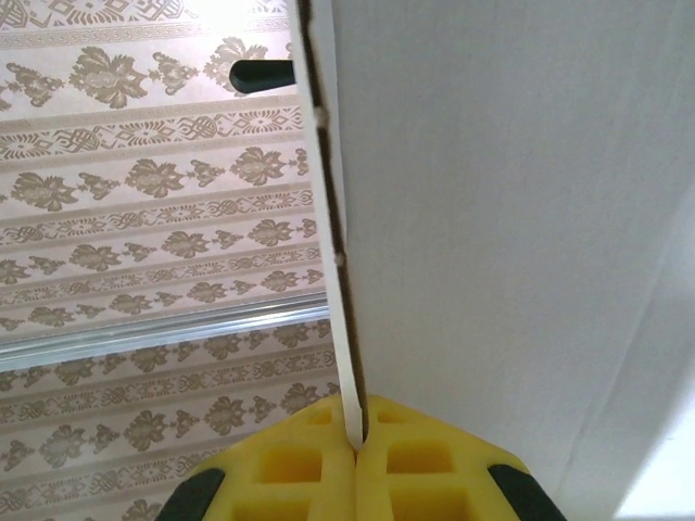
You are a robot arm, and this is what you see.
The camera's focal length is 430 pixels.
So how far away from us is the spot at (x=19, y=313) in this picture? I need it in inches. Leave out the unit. 28.1
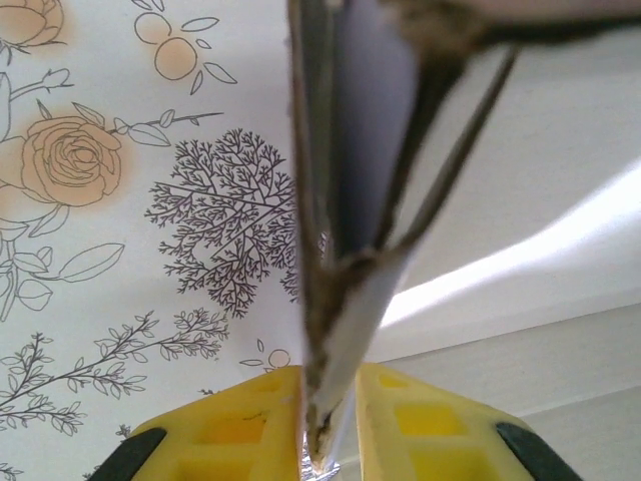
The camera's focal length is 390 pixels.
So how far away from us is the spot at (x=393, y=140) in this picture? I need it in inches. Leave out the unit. 4.8
